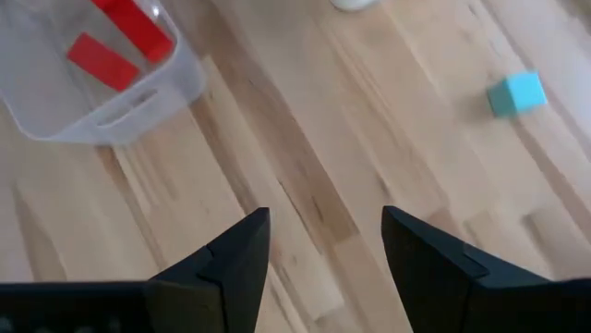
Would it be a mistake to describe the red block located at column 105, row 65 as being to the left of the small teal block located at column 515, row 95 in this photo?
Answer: no
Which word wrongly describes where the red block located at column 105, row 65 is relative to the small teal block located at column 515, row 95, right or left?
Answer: right
